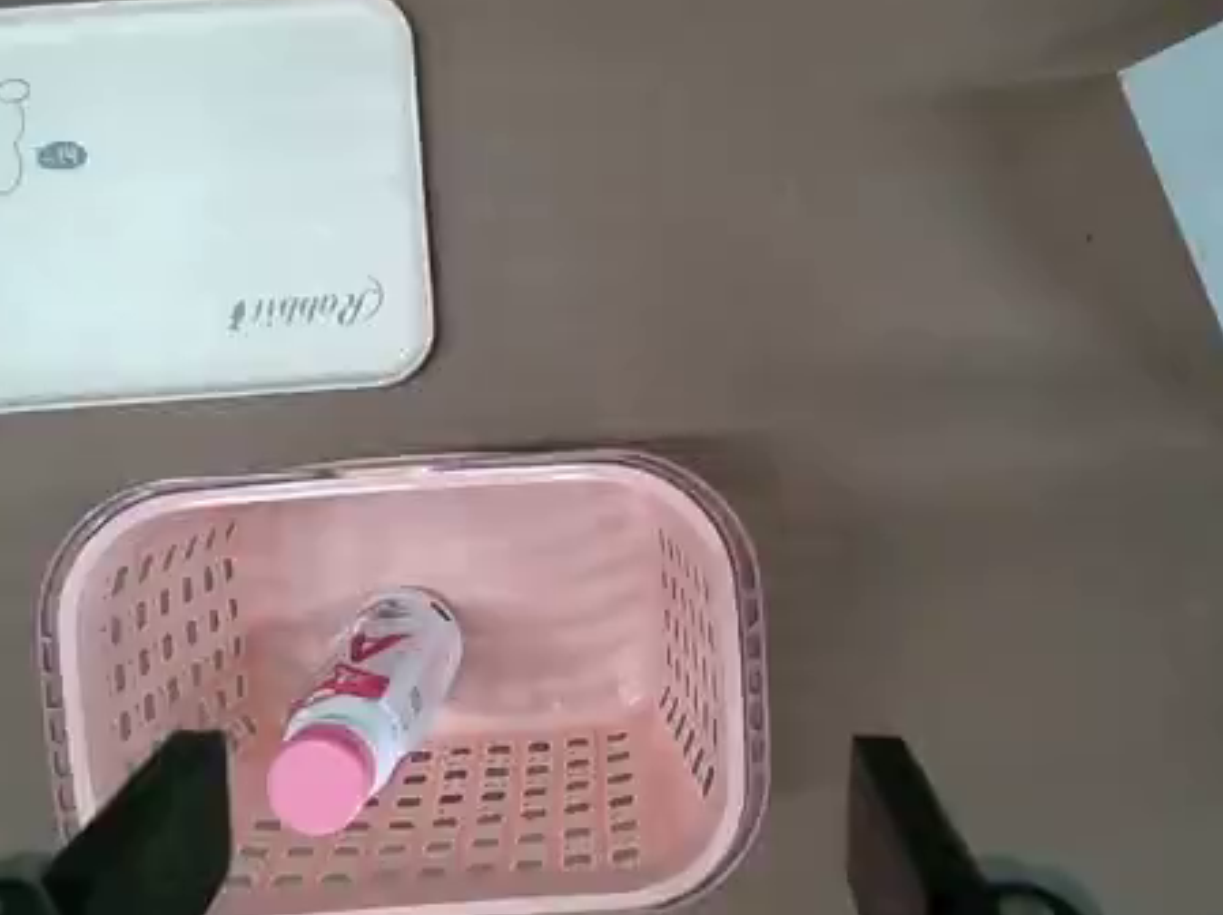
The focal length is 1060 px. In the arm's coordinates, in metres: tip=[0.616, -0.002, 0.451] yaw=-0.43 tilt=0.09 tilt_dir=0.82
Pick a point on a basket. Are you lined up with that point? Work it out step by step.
Basket: at (712, 641)
Going straight down, the gripper lands at: (578, 461)
Gap right in the picture ≈ 0.060 m
Gap up in the picture ≈ -0.066 m
Picture right, in the arm's axes = (cos(yaw), sin(yaw)) = (cos(-0.43), sin(-0.43)) = (0.909, -0.417)
Picture up, in the arm's axes = (-sin(yaw), cos(yaw)) = (0.417, 0.909)
Move = gap right × picture right + gap up × picture up = 0.060 × (0.909, -0.417) + (-0.066) × (0.417, 0.909) = (0.027, -0.085) m
Target = tip + move = (0.616, -0.002) + (0.027, -0.085) = (0.643, -0.087) m
Length of the move = √(0.027² + (-0.085)²) = 0.089 m
Lined up (within 0.02 m)? 0.089 ≥ 0.02, so no
